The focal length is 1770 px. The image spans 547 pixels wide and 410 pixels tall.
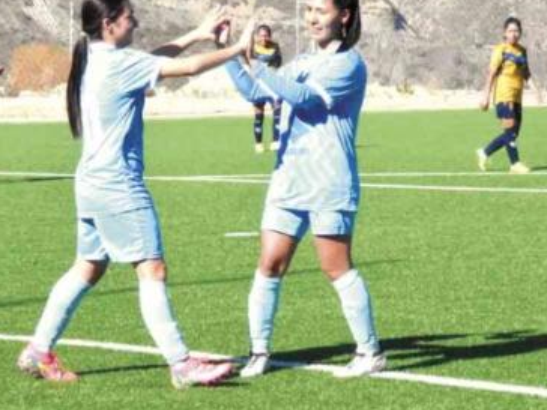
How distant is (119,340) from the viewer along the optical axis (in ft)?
33.7

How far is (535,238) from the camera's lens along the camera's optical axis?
1632 cm

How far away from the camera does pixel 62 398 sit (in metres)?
8.41

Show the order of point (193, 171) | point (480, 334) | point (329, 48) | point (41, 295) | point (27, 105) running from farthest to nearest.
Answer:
point (27, 105)
point (193, 171)
point (41, 295)
point (480, 334)
point (329, 48)

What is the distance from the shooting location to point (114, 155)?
8479 millimetres

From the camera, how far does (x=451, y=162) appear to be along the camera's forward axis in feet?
93.8

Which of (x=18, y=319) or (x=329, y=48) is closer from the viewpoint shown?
(x=329, y=48)

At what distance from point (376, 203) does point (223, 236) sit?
166 inches

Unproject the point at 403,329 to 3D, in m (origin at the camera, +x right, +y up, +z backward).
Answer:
(0.79, -0.75, -10.73)

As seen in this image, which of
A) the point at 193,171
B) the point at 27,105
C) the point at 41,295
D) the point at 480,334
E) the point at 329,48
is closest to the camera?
the point at 329,48

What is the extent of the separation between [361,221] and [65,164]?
12.3 m

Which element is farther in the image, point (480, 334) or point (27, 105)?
point (27, 105)

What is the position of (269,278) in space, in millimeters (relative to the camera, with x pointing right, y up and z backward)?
(-19, -375, -8992)

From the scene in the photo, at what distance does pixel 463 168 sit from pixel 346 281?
1816 cm

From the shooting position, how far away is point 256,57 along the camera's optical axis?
8.55m

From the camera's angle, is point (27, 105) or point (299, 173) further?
point (27, 105)

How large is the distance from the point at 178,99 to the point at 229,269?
62.7 m

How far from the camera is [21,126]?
4814 centimetres

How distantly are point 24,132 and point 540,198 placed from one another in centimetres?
2449

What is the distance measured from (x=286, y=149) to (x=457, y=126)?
119ft

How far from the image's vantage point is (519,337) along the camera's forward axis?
408 inches

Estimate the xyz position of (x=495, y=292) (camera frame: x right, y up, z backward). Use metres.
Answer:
(1.56, -0.61, -12.49)

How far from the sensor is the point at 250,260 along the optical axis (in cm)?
1472
